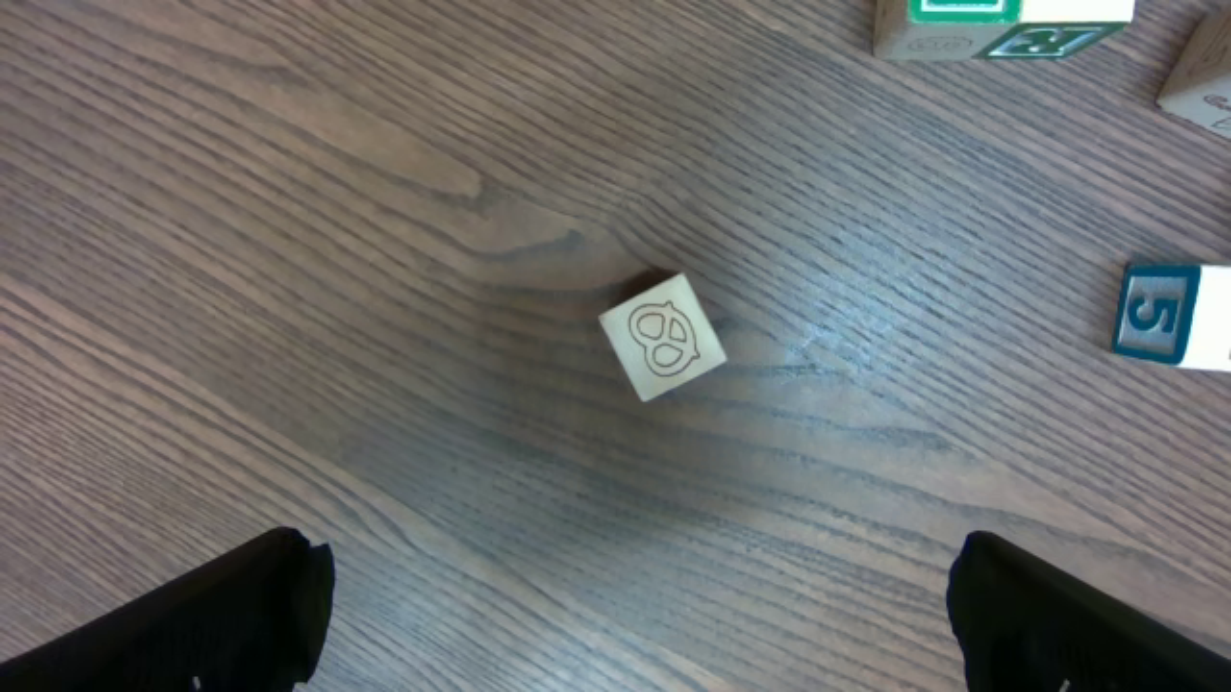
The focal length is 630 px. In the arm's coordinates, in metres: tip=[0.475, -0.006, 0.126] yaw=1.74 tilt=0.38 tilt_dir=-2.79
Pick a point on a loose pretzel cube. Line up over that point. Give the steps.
Loose pretzel cube: at (664, 339)
Going straight down, the gripper lands at: (640, 411)
Gap right in the picture ≈ 0.008 m
Gap up in the picture ≈ 0.028 m
Picture right, in the arm's axes = (cos(yaw), sin(yaw)) = (cos(1.74), sin(1.74)) = (-0.168, 0.986)
Picture up, in the arm's axes = (-sin(yaw), cos(yaw)) = (-0.986, -0.168)
Move = gap right × picture right + gap up × picture up = 0.008 × (-0.168, 0.986) + 0.028 × (-0.986, -0.168) = (-0.029, 0.003) m
New position = tip + move = (0.475, -0.006) + (-0.029, 0.003) = (0.446, -0.003) m
Length of the move = √((-0.029)² + 0.003²) = 0.029 m
Lined up already (within 0.02 m)? 0.029 ≥ 0.02, so no
